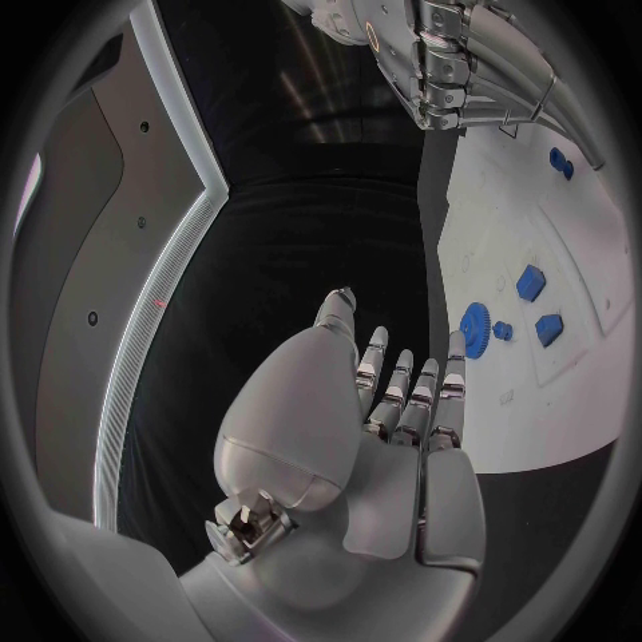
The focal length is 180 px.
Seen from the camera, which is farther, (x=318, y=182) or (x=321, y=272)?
(x=318, y=182)

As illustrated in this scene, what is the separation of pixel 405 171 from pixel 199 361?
5.460 feet

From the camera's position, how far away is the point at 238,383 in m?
0.713

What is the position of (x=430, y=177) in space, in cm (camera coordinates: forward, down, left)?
(41.3, -34.7, -32.2)

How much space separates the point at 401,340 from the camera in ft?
2.106

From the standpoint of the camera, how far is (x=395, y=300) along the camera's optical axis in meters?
0.734

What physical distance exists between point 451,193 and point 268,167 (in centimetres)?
148.5

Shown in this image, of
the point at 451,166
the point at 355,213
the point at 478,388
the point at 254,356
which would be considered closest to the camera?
the point at 478,388

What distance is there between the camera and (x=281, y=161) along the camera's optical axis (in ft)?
3.933

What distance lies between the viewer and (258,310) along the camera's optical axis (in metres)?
0.838

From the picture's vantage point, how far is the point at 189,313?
3.047 ft

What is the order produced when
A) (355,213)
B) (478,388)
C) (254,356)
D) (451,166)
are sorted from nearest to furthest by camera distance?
(478,388)
(451,166)
(254,356)
(355,213)

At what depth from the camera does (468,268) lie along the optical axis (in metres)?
0.217

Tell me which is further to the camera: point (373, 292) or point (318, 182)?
point (318, 182)

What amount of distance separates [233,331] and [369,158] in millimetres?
1287

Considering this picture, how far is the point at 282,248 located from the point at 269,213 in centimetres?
35.1

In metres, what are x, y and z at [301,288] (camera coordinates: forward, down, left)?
(0.846, -0.126, 0.102)

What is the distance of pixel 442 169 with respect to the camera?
0.314 m

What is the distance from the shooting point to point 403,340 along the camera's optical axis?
63.9 cm

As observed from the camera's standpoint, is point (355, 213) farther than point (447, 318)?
Yes

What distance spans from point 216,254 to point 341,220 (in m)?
0.864

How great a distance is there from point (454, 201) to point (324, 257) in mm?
695

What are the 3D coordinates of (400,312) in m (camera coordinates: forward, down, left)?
(0.704, -0.030, -0.324)
